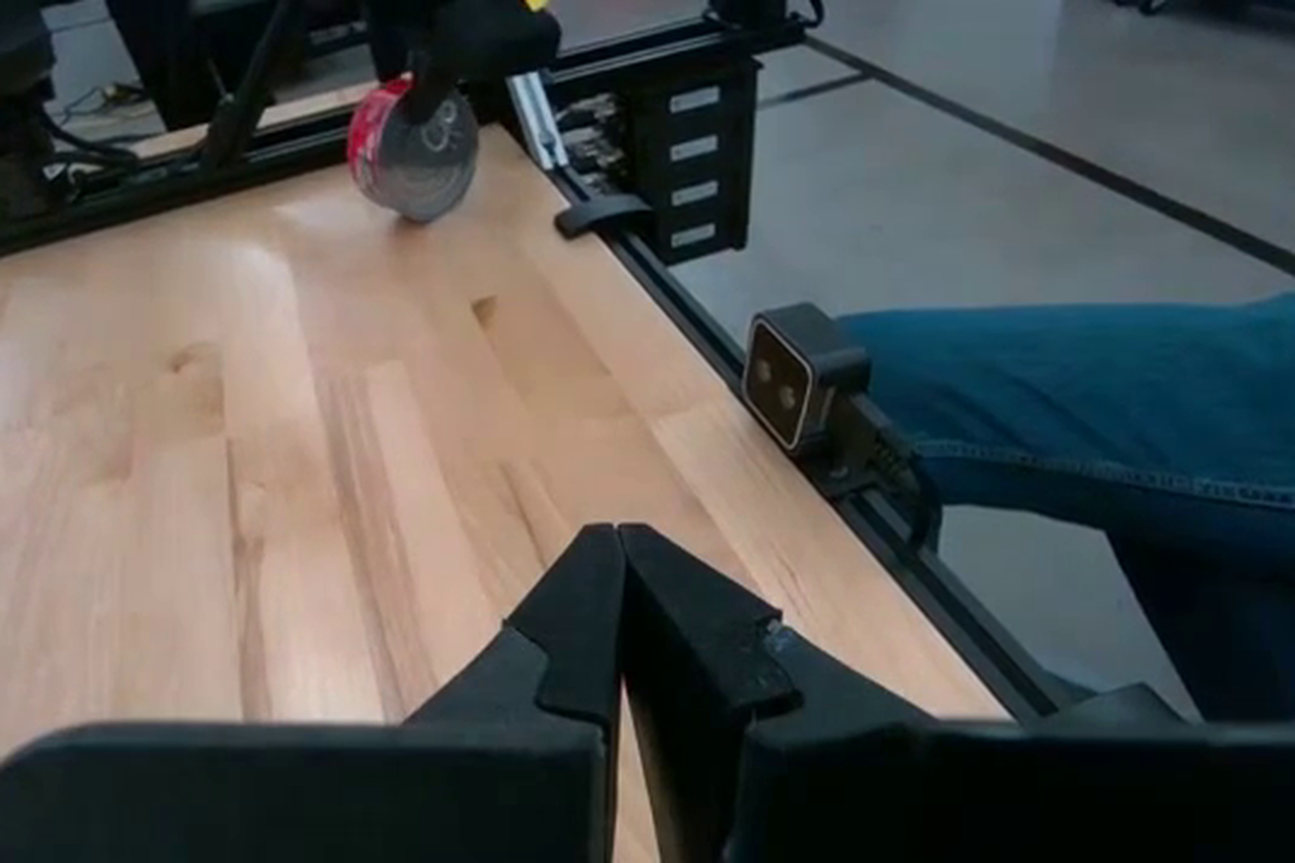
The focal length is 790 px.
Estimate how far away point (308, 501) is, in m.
0.35
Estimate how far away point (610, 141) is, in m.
0.71
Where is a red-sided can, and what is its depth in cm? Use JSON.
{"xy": [409, 160], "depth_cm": 49.2}
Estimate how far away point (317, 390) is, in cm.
40.8
